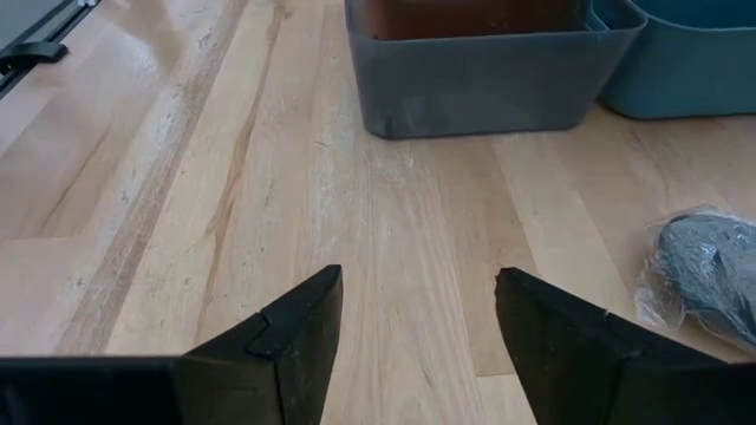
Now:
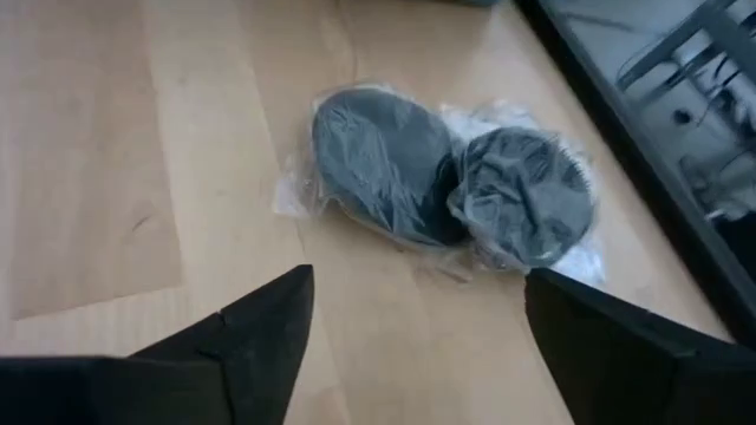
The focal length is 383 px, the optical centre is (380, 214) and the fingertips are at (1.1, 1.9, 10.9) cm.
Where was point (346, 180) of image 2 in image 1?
[707, 296]
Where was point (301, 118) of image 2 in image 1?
[634, 239]
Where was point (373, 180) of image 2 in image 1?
[733, 297]
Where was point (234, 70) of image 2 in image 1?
[568, 202]
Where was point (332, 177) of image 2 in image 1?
[689, 293]
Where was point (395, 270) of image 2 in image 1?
out of view
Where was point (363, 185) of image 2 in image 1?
[725, 303]
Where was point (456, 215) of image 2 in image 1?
out of view
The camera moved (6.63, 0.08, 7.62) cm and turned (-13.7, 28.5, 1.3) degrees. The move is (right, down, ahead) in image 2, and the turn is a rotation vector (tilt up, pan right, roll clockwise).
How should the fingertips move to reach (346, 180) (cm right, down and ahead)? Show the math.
Same point in image 1: (707, 296)
Lens distortion: small
Corrected for the turn = (707, 296) rotated by (13.7, -28.5, -1.3) degrees = (459, 190)
Parallax in x = 459 - 346 = 113 px
Pixels from centre = 459 - 380 = 79 px
Depth = (focal length * move right - pixels from centre * move ahead) / parallax = (383 * 6.63 - 79 * 7.62) / 113 = (2539.29 - 601.98) / 113 = 1937.31 / 113 = 17.1 cm
Right of the camera = (x - centre x) * depth / focal length = (346 - 380) * 17.1 / 383 = -1.5 cm
Down from the camera = (y - centre y) * depth / focal length = (180 - 214) * 17.1 / 383 = -1.5 cm
From the fingertips = (right, down, depth) - fingertips = (-1.5, -1.5, 17.1) - (1.1, 1.9, 10.9) = (-2.6, -3.4, 6.2) cm
Is that point where the fingertips would close? no
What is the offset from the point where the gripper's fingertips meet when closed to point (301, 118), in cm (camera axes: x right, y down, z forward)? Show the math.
Same point in image 1: (634, 239)
Lens distortion: small
Corrected for the turn = (634, 239) rotated by (13.7, -28.5, -1.3) degrees = (414, 145)
Parallax in x = 414 - 301 = 113 px
Pixels from centre = 414 - 380 = 34 px
Depth = (focal length * move right - pixels from centre * move ahead) / parallax = (383 * 6.63 - 34 * 7.62) / 113 = (2539.29 - 259.08) / 113 = 2280.21 / 113 = 20.2 cm
Right of the camera = (x - centre x) * depth / focal length = (301 - 380) * 20.2 / 383 = -4.2 cm
Down from the camera = (y - centre y) * depth / focal length = (118 - 214) * 20.2 / 383 = -5.1 cm
From the fingertips = (right, down, depth) - fingertips = (-4.2, -5.1, 20.2) - (1.1, 1.9, 10.9) = (-5.3, -7.0, 9.3) cm
Is that point where the fingertips would close? no
